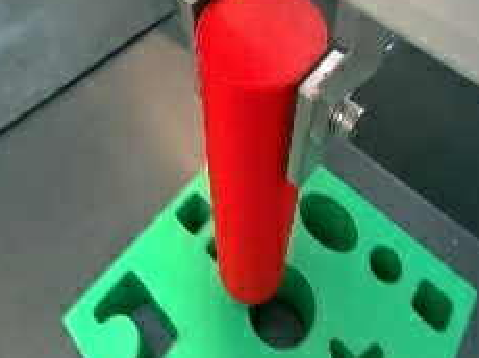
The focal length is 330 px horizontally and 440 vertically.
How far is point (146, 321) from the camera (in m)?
0.29
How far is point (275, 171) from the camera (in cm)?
13.7
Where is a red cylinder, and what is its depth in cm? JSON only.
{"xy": [255, 42], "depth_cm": 11.9}
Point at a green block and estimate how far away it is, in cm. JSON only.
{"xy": [384, 323], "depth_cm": 24.1}
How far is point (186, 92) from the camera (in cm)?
43.5
